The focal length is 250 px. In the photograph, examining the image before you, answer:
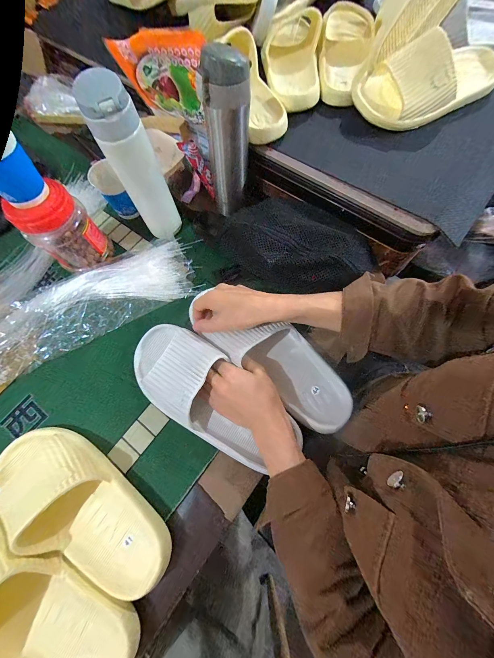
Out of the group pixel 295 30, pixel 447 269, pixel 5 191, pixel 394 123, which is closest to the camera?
pixel 5 191

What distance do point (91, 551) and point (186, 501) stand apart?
0.395ft

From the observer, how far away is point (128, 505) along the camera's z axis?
0.32m

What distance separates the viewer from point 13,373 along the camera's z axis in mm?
406

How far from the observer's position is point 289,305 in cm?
31.6

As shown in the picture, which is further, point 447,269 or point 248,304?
point 447,269

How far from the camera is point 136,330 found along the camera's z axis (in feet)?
1.40

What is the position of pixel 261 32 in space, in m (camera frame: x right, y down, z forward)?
(0.026, -0.542, 0.461)

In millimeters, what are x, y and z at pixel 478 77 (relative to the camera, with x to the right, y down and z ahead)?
(390, -424, 424)

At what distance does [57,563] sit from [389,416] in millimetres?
436

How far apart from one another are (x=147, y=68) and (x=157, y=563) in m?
0.68

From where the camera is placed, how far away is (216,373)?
13.31 inches

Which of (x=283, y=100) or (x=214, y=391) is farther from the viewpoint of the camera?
(x=283, y=100)

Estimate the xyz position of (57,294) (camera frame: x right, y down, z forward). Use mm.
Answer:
(-331, -61, 441)

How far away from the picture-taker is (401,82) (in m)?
0.38

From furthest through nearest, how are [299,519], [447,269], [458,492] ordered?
[447,269]
[299,519]
[458,492]

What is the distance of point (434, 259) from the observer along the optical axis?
0.72 m

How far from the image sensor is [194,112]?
1.376ft

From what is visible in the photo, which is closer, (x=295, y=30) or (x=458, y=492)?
(x=458, y=492)

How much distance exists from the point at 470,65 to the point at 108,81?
57.4 centimetres

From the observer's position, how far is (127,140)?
0.33m

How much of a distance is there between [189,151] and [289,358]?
42.1 cm

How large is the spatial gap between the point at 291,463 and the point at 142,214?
45.0 centimetres
